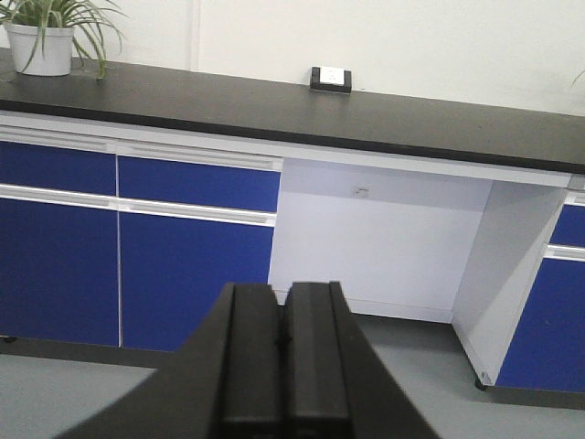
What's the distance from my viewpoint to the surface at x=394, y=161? 1.061 metres
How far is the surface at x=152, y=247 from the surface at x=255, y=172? 0.338 metres
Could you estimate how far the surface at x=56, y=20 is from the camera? 1.254 metres
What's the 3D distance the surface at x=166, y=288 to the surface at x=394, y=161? 0.675 metres
